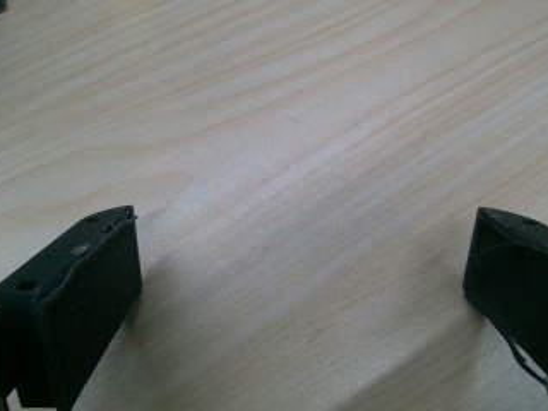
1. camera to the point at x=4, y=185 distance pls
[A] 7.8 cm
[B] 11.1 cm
B
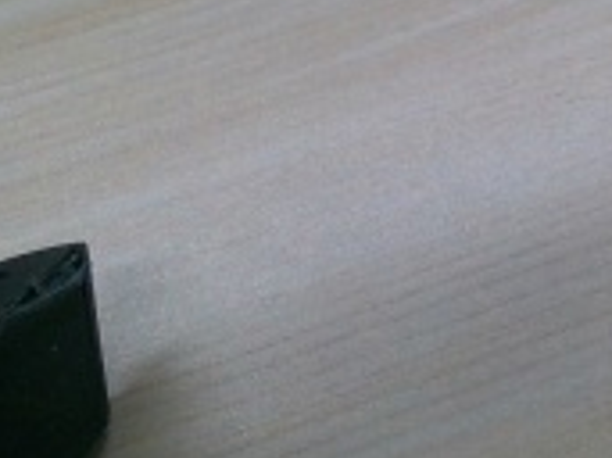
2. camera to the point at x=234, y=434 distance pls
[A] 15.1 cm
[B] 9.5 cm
B
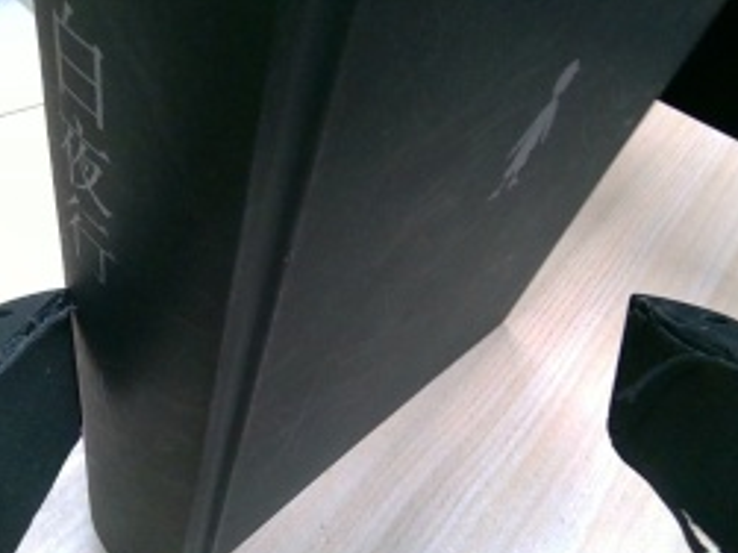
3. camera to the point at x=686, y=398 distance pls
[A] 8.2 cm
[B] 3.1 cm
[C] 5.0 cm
A
